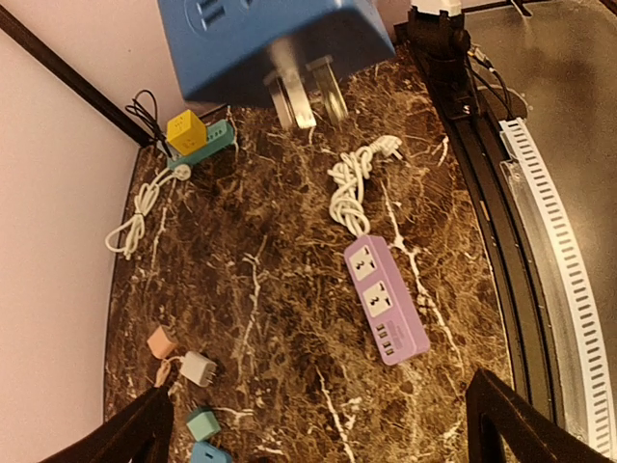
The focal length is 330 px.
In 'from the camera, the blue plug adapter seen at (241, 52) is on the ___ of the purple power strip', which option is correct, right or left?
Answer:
left
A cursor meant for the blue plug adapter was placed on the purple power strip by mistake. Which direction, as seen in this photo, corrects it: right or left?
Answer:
left
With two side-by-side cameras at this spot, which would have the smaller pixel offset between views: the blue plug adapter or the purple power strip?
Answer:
the purple power strip
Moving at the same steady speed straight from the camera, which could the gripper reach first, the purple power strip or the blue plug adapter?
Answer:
the blue plug adapter
